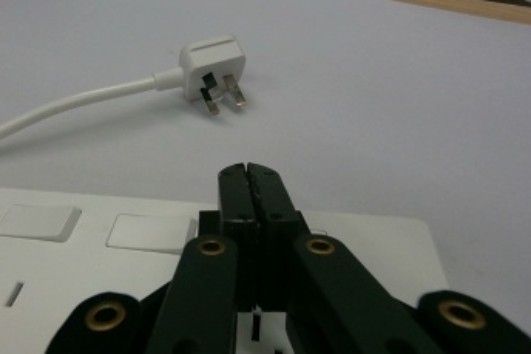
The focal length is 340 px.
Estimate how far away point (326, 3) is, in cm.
30.3
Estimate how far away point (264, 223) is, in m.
0.08
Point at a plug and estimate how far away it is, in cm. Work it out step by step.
Position in the image: (207, 74)
Endpoints: (163, 89), (242, 68)
Size in pixels = √((242 - 163)² + (89 - 68)²) = 82 px
Physical size ≈ 4.8 cm
Depth = focal length × physical size / size in pixels = 340 × 4.8 / 82 = 19.9 cm
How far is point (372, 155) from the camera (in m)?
0.17
